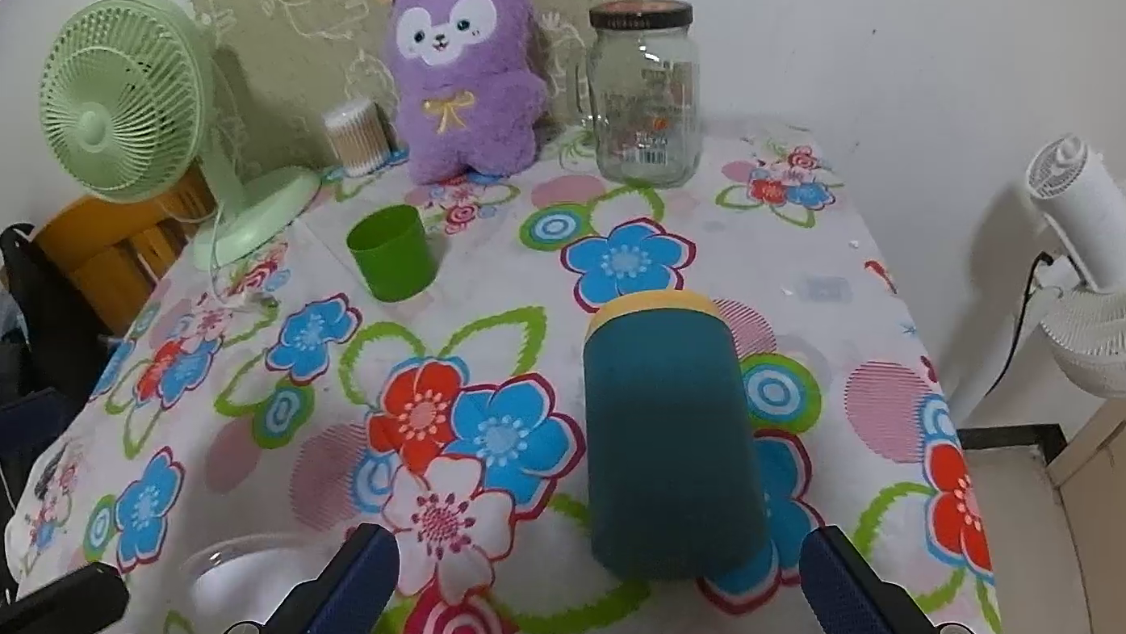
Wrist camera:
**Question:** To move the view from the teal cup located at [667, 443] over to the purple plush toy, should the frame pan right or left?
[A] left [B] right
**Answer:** A

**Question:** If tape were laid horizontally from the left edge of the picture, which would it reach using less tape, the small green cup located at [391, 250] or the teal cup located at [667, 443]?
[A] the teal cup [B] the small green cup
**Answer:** B

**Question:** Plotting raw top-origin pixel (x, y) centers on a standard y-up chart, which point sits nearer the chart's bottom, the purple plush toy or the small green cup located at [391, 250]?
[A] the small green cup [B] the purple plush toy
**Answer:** B

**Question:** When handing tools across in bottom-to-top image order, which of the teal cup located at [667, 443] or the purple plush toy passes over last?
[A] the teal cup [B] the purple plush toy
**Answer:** B

